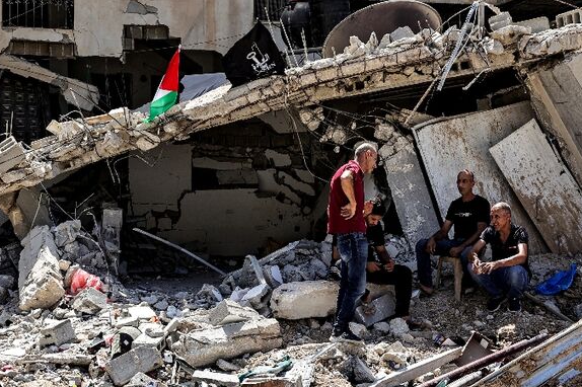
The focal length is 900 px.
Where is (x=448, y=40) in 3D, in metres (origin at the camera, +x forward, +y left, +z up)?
(10.45, -1.82, 1.78)

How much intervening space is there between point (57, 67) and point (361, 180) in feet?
31.7

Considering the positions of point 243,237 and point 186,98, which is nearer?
point 186,98

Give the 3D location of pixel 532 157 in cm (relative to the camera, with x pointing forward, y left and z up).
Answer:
(1098, -294, 44)

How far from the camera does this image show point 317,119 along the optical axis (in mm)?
11545

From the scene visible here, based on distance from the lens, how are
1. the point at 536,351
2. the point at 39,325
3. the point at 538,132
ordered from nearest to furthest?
the point at 536,351, the point at 39,325, the point at 538,132

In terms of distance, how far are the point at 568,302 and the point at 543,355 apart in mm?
2810

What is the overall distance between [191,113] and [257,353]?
159 inches

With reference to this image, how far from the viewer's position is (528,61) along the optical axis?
1047 cm

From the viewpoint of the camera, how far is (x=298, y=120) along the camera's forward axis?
12.6m

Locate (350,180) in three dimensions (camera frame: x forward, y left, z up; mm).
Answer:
(8154, -537, 114)

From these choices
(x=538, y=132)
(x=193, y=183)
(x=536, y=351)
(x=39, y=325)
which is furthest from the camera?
(x=193, y=183)

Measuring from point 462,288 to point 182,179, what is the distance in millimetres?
6926

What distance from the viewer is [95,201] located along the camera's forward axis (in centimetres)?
1401

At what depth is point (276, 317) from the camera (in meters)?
8.89

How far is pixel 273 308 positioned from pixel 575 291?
10.8ft

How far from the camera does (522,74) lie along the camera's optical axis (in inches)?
425

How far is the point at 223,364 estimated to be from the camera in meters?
7.87

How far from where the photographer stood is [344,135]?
11.6 metres

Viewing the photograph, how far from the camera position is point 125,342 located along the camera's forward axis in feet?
26.3

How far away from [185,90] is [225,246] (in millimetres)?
3181

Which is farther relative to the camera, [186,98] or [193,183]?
[193,183]
